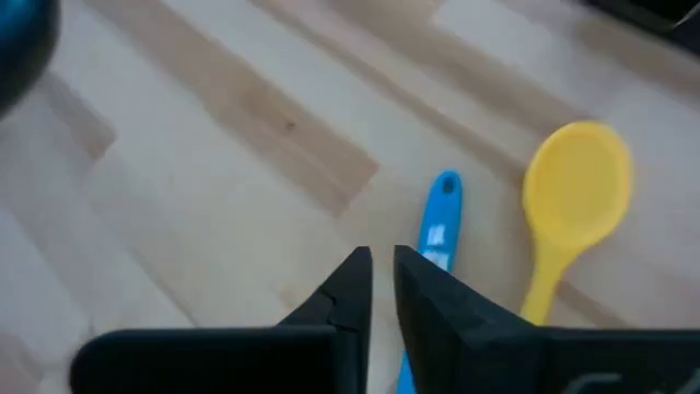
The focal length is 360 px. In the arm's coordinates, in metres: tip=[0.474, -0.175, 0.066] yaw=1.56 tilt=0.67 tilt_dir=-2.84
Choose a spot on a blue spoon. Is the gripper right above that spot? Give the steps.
Blue spoon: pixel (439, 236)
Going straight down, the gripper lands at: (407, 278)
Gap right in the image ≈ 0.017 m
Gap up in the image ≈ 0.019 m
Image right, in the arm's axes = (cos(yaw), sin(yaw)) = (cos(1.56), sin(1.56)) = (0.011, 1.000)
Image up, in the arm's axes = (-sin(yaw), cos(yaw)) = (-1.000, 0.011)
Move = gap right · image right + gap up · image up = 0.017 · (0.011, 1.000) + 0.019 · (-1.000, 0.011) = (-0.019, 0.017) m
Goal = tip + move = (0.474, -0.175) + (-0.019, 0.017) = (0.455, -0.158) m
Length of the move = √((-0.019)² + 0.017²) = 0.025 m
Lined up (within 0.02 m)? 0.025 ≥ 0.02, so no
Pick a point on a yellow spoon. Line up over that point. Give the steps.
Yellow spoon: pixel (569, 197)
Going straight down, the gripper lands at: (407, 278)
Gap right in the image ≈ 0.078 m
Gap up in the image ≈ 0.036 m
Image right, in the arm's axes = (cos(yaw), sin(yaw)) = (cos(1.56), sin(1.56)) = (0.011, 1.000)
Image up, in the arm's axes = (-sin(yaw), cos(yaw)) = (-1.000, 0.011)
Move = gap right · image right + gap up · image up = 0.078 · (0.011, 1.000) + 0.036 · (-1.000, 0.011) = (-0.035, 0.078) m
Goal = tip + move = (0.474, -0.175) + (-0.035, 0.078) = (0.439, -0.097) m
Length of the move = √((-0.035)² + 0.078²) = 0.085 m
Lined up before moving (within 0.02 m)? 0.085 ≥ 0.02, so no
